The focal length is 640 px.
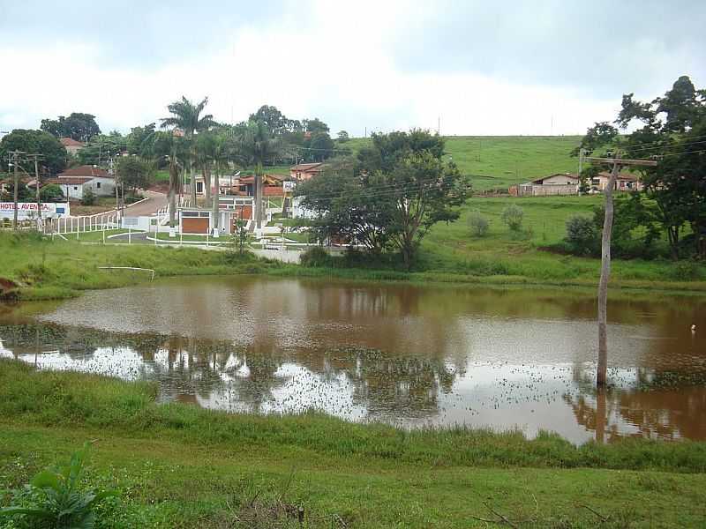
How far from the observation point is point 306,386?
1806 centimetres

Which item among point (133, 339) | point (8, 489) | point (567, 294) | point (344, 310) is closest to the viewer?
point (8, 489)

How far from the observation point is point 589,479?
1067 centimetres

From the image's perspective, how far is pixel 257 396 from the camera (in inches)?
668

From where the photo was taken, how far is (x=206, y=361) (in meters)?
20.6

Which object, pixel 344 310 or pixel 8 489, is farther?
pixel 344 310

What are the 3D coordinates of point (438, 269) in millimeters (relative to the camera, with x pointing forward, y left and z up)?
(47500, -6335, -361)

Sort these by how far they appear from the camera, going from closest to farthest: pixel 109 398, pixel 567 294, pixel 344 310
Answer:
1. pixel 109 398
2. pixel 344 310
3. pixel 567 294

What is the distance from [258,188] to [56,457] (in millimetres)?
55669

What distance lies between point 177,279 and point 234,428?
29.8 meters

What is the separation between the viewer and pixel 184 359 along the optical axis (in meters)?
20.9

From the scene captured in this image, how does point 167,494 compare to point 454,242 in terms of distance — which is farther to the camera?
point 454,242

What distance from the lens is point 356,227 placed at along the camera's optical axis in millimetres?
49562

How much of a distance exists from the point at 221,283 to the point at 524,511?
33.7 metres

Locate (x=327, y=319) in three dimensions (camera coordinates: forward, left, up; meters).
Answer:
(29.00, 1.14, -2.50)

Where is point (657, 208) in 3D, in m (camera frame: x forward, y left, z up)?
(47.22, -22.55, 4.14)

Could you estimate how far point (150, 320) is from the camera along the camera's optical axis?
27109 mm

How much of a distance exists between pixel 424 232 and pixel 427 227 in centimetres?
52

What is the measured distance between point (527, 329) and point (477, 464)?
54.9ft

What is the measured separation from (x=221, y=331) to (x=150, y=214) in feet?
169

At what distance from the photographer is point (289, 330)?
1027 inches

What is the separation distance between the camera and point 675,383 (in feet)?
63.8

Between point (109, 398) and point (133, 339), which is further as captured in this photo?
point (133, 339)
